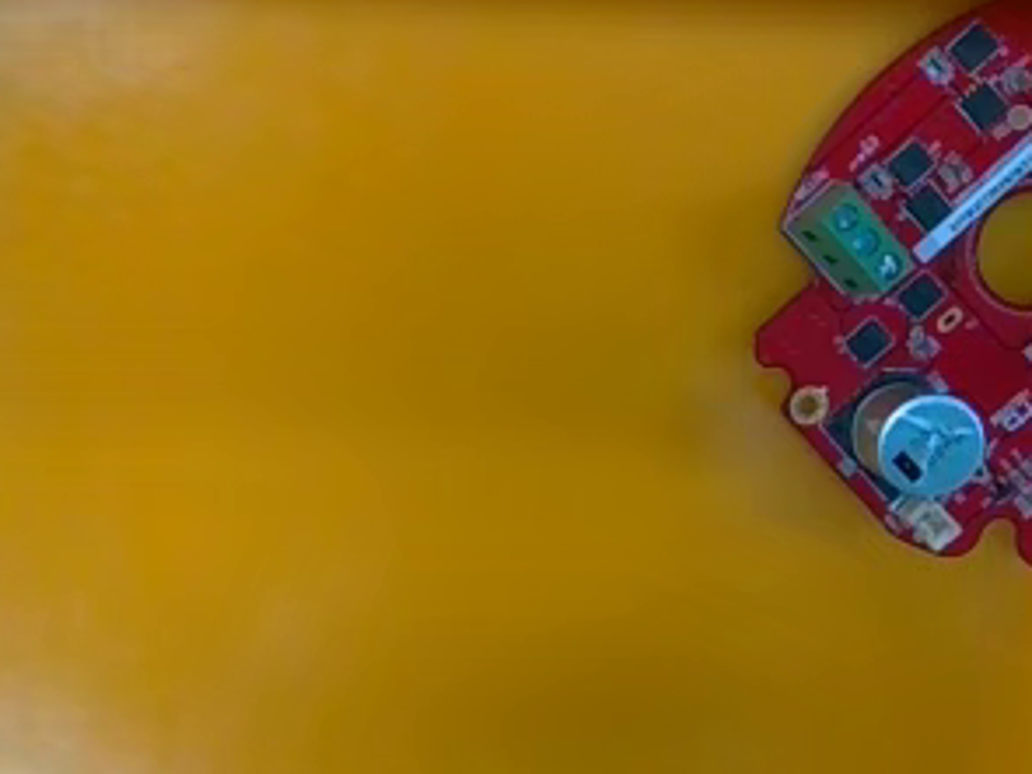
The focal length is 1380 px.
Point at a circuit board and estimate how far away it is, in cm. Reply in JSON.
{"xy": [897, 355], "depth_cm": 22.0}
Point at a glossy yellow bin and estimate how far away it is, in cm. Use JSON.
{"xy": [141, 379], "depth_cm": 22.6}
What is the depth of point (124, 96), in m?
0.211
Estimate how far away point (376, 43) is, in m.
0.209
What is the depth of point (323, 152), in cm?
21.5
